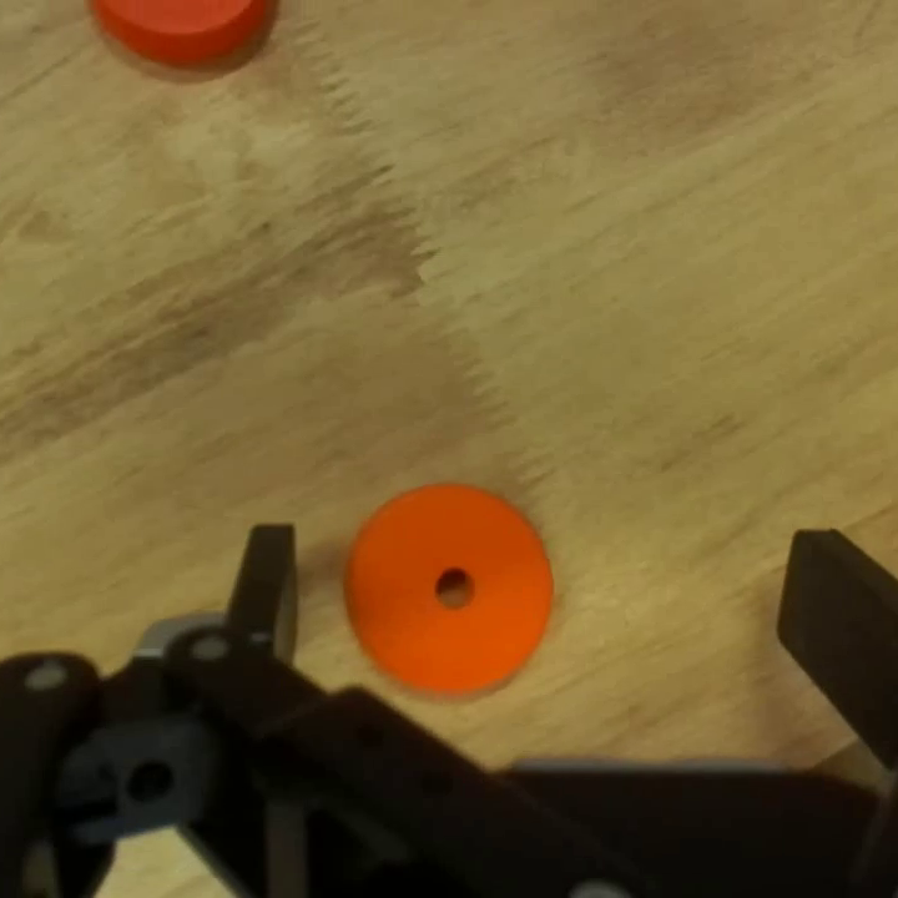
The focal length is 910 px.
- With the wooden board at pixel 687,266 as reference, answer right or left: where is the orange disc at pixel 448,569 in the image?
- Left.
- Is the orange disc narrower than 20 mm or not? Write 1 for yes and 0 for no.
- 0
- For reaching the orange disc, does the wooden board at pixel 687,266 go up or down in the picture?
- Down.
